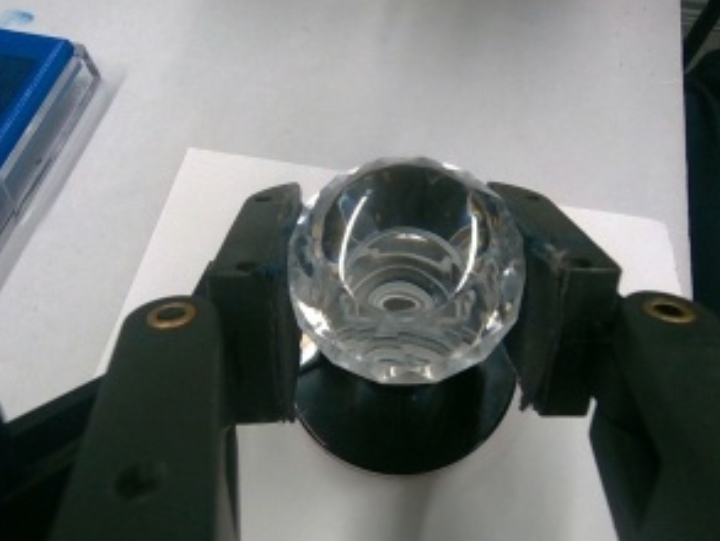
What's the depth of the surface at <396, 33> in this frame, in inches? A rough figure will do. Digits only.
7
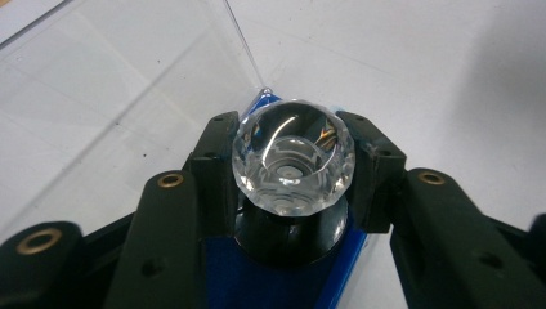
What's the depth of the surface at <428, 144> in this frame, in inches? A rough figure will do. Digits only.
6
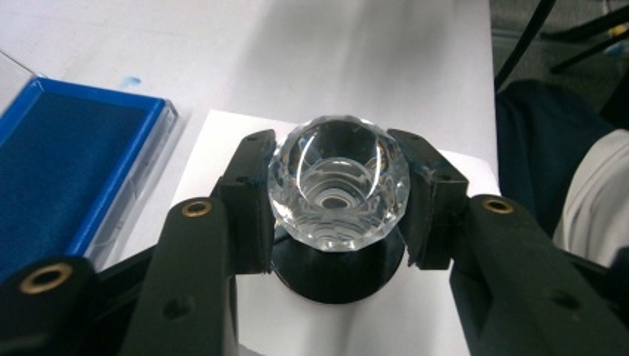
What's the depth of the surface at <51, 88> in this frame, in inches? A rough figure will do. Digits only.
7
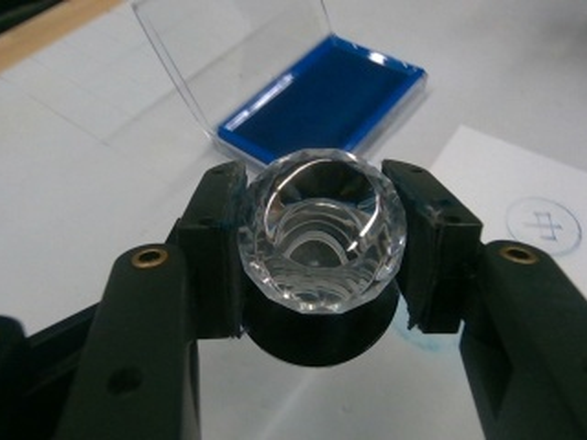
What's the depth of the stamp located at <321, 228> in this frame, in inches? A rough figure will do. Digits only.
4
